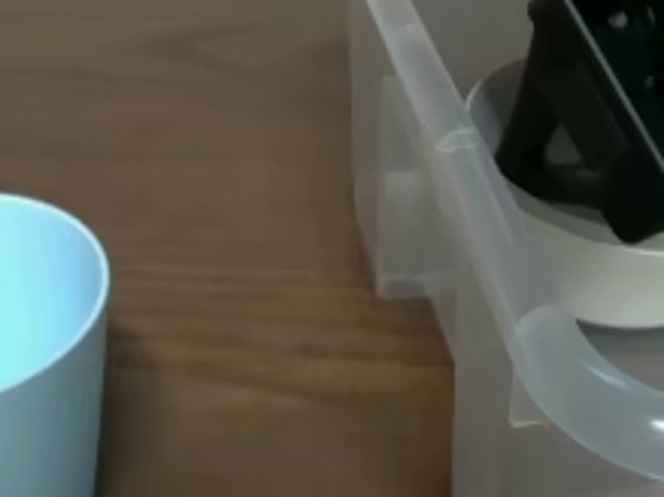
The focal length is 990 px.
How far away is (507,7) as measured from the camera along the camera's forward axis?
39.1 cm

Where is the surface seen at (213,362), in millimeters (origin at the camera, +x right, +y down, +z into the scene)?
(-39, 38, 344)

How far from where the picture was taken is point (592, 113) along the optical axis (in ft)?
0.76

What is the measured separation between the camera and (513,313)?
0.563ft

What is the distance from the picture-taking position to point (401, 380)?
13.37 inches

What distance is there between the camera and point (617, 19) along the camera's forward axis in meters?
0.23

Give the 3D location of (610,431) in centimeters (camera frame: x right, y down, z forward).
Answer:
(4.4, 2.8, 15.4)

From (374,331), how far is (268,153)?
122 millimetres

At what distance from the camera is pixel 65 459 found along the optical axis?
0.26 metres

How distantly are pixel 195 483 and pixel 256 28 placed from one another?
30.3 centimetres

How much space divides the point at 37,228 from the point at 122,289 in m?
0.11

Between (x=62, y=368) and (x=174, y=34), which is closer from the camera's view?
(x=62, y=368)

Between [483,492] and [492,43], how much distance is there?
0.676ft

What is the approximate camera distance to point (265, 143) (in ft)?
1.48

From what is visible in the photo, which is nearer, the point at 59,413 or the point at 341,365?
the point at 59,413

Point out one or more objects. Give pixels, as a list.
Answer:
- white bowl (653, 265)

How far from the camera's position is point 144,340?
35.1cm

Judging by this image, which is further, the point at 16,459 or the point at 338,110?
the point at 338,110
